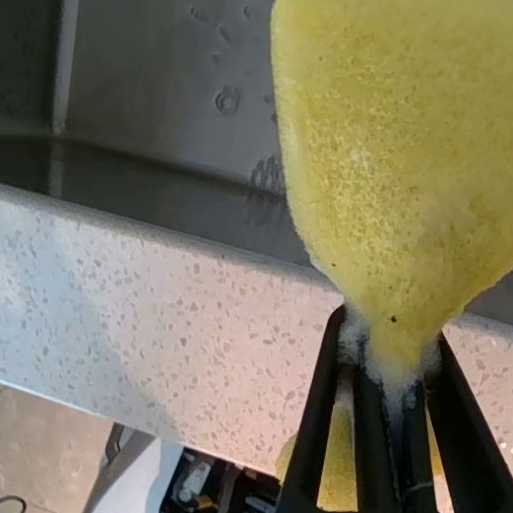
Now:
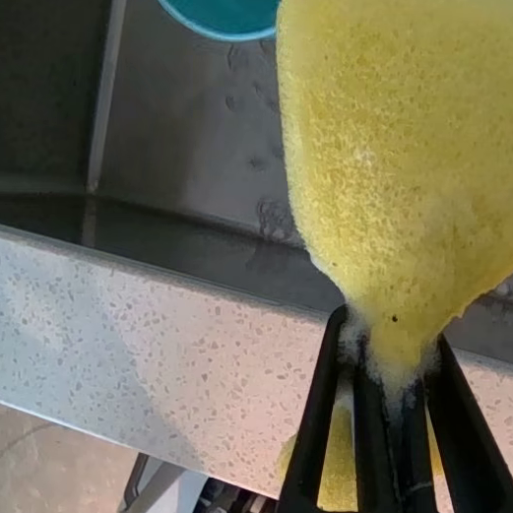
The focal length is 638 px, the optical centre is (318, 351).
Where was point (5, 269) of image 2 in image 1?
out of view
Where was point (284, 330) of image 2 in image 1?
[270, 290]
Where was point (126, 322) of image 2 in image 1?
[95, 281]
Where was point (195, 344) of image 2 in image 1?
[172, 305]
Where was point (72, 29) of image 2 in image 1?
out of view
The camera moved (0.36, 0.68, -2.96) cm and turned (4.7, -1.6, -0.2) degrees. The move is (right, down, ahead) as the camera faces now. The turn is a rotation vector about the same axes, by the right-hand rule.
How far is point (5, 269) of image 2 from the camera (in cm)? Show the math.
In image 1: out of view, so can't triangulate
Estimated depth ≈ 36.8 cm
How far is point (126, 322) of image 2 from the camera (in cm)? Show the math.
In image 1: (95, 281)
Lens distortion: small
With the camera's turn undone = (95, 281) rotated by (-4.7, 1.6, 0.2) degrees = (116, 333)
Disparity in y = 333 - 322 = 11 px
Pixels from centre = 333 - 351 = -18 px
Depth = (focal length * move down - pixels from centre * move ahead) / disparity = (638 * 0.68 - (-18) * (-2.96)) / 11 = (433.84 - 53.28) / 11 = 380.56 / 11 = 34.6 cm
